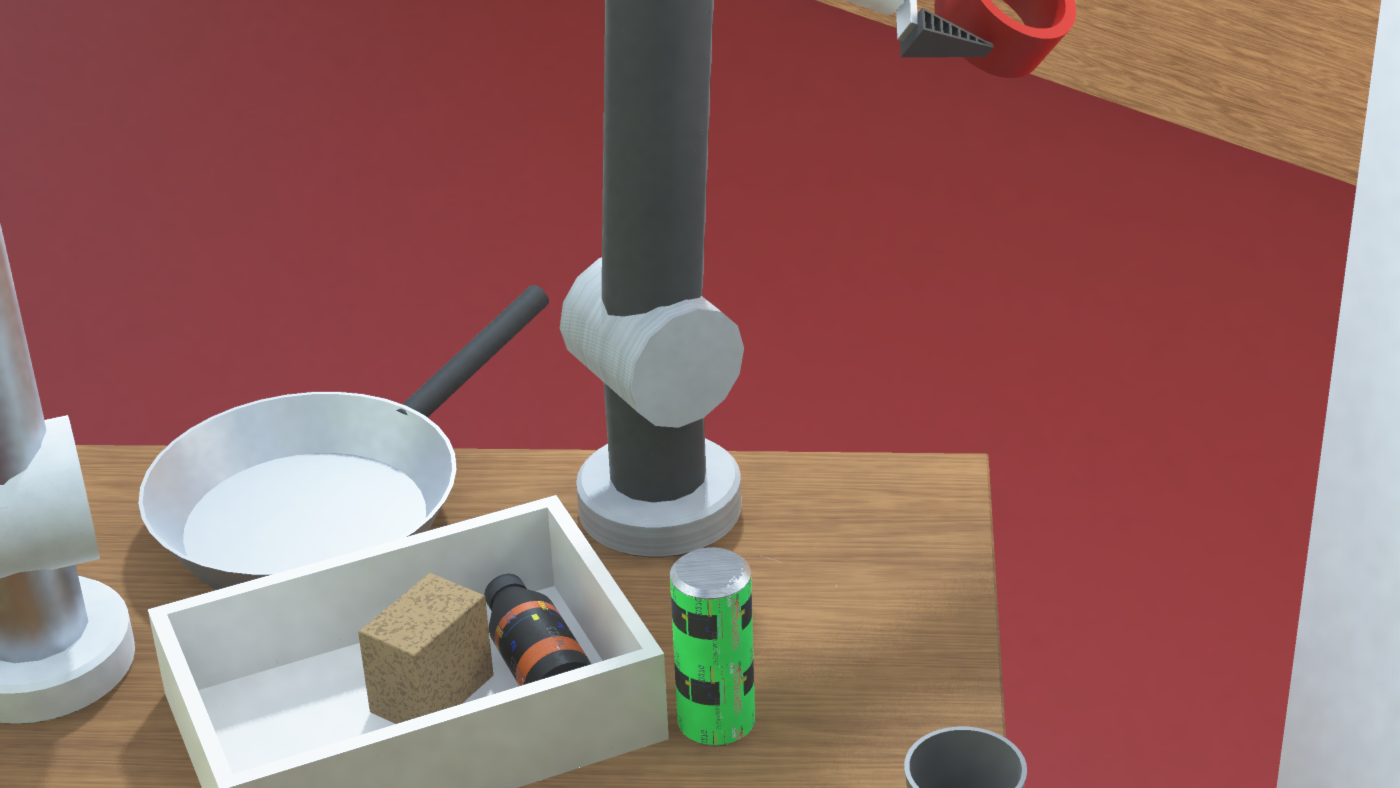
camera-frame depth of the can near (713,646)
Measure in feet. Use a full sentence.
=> In this image, the depth of the can near (713,646) is roughly 5.1 ft.
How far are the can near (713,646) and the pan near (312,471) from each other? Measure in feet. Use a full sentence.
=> The vector from the can near (713,646) to the pan near (312,471) has a length of 1.5 ft.
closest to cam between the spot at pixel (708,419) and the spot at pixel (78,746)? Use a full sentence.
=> Out of the spot at pixel (708,419) and the spot at pixel (78,746), closest to the camera is the spot at pixel (78,746).
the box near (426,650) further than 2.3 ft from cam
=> yes
